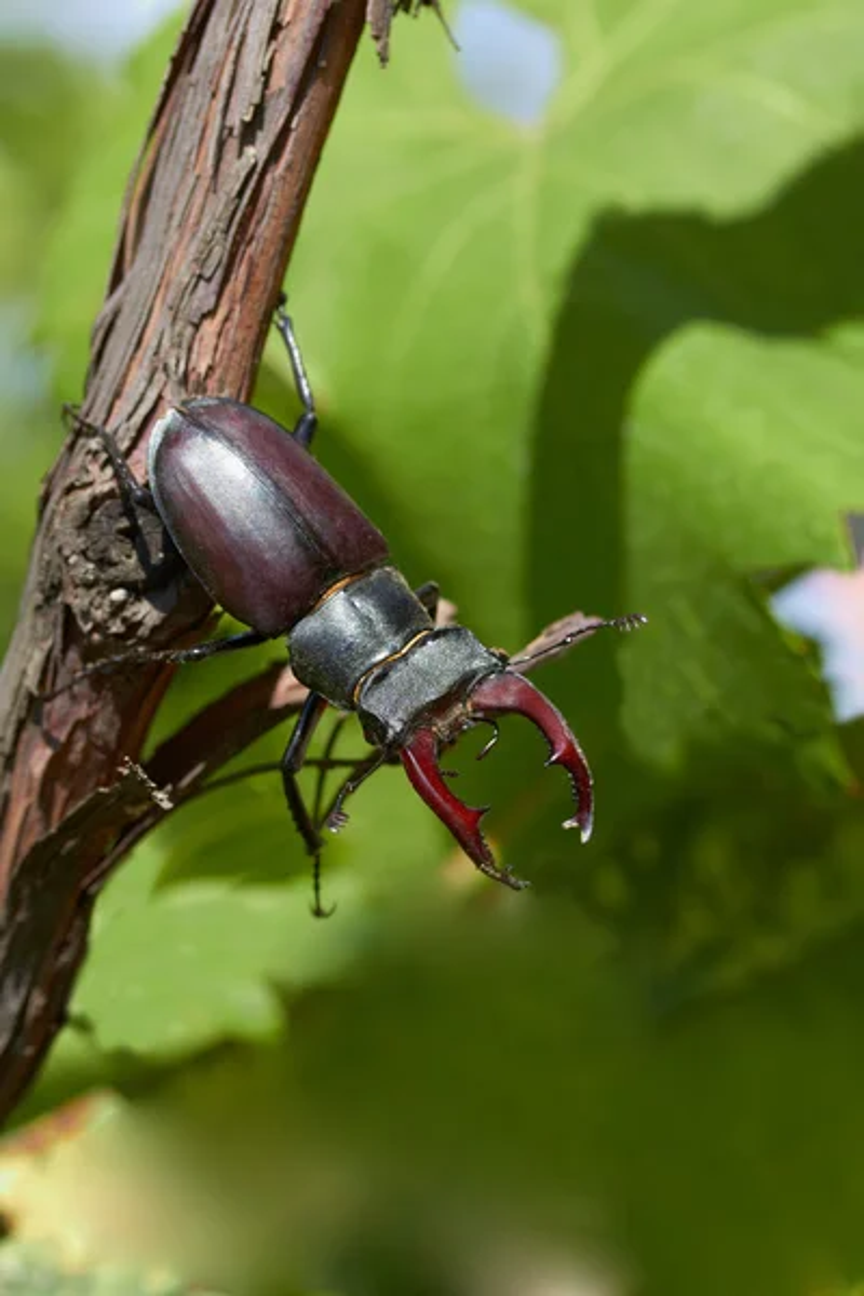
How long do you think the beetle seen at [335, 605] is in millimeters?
Approximately 60 mm.

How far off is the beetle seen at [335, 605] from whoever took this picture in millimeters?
Approximately 232 mm.

